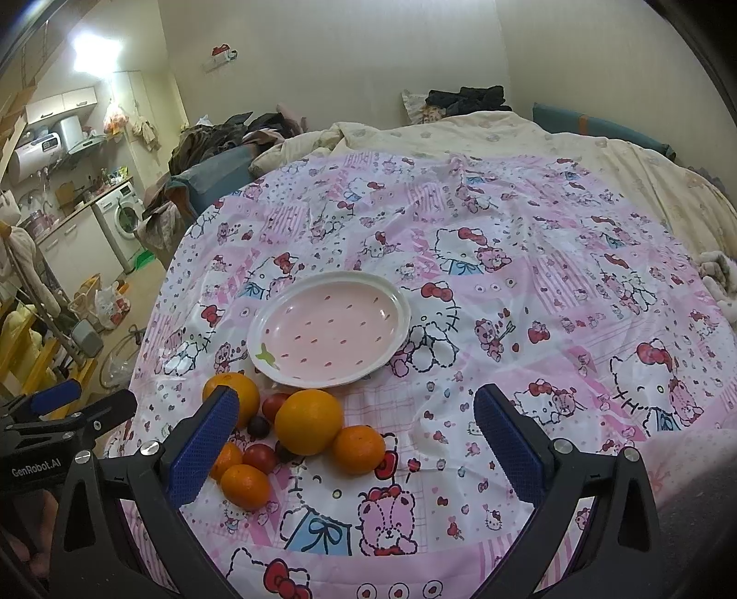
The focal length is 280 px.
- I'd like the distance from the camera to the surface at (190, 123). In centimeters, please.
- 130.0 centimeters.
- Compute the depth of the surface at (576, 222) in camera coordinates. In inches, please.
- 16.0 inches.
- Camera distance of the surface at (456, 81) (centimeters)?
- 120.4 centimeters.
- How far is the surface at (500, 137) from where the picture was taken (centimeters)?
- 91.6 centimeters.
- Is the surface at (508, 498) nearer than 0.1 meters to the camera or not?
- No.
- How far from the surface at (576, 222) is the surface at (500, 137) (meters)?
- 0.766 meters.
